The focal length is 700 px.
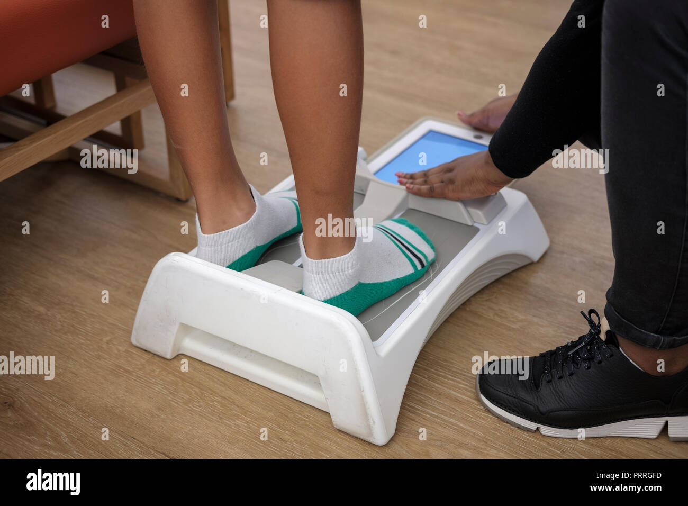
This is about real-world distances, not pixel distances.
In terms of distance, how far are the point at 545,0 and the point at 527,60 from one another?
0.50 metres

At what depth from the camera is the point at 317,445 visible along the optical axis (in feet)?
2.92

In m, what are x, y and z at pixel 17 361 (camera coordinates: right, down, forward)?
(-0.46, 0.15, 0.99)

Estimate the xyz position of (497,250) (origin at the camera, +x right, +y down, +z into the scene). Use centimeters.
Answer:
(25, 0, 113)

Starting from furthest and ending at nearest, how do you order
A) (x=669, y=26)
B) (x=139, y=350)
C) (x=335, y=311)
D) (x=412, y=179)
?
(x=412, y=179) > (x=139, y=350) > (x=335, y=311) > (x=669, y=26)

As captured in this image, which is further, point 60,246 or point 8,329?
point 60,246

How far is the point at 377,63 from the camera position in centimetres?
194

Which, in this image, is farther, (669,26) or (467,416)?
(467,416)

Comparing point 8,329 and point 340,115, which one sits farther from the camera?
point 8,329

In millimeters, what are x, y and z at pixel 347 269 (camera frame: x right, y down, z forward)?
(4, 21, 879)

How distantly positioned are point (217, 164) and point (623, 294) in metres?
0.52

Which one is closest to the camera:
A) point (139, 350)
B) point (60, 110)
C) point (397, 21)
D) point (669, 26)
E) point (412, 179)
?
point (669, 26)

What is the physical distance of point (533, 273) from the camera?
1214 mm

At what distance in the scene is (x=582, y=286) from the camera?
1177 mm

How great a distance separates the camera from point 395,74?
1.88 meters

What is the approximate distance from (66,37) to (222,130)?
31cm

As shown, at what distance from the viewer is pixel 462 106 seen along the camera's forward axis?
1.73m

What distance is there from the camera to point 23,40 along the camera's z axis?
37.4 inches

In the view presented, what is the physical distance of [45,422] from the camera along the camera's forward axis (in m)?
0.91

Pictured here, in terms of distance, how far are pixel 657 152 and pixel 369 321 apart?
0.42 meters

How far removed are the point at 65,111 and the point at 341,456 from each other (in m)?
1.15

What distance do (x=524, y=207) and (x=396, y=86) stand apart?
2.42 feet

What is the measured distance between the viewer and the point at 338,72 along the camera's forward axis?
28.7 inches
